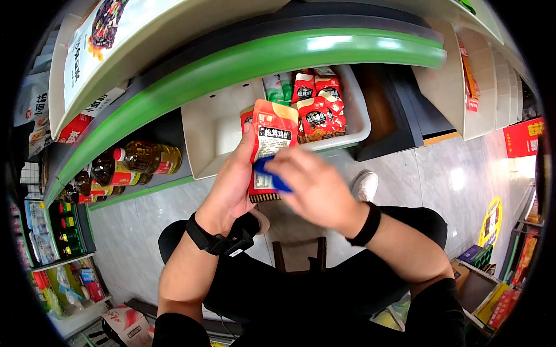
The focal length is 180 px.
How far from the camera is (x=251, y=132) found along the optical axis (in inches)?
8.89

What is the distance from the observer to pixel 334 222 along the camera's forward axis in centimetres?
21.2

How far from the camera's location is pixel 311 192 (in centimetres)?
20.2

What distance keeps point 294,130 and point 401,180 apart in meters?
0.665

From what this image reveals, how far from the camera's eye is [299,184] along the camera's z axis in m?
0.205

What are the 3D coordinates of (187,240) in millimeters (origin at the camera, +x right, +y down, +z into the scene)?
(-130, 96, 220)

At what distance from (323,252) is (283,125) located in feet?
1.713

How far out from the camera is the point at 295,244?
71.5cm

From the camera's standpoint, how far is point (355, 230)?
0.213 m

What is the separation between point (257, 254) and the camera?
27.55 inches

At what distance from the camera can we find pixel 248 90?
471 millimetres

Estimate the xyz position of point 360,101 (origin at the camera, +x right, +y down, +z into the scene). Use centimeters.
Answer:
(22.2, -19.2, 41.3)

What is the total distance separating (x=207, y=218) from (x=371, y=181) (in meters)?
0.624

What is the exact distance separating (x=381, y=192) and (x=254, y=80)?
656 mm

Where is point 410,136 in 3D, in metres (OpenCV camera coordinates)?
(0.289, -0.081, 0.301)

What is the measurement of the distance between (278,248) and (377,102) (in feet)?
2.073

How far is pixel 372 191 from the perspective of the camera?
2.082ft
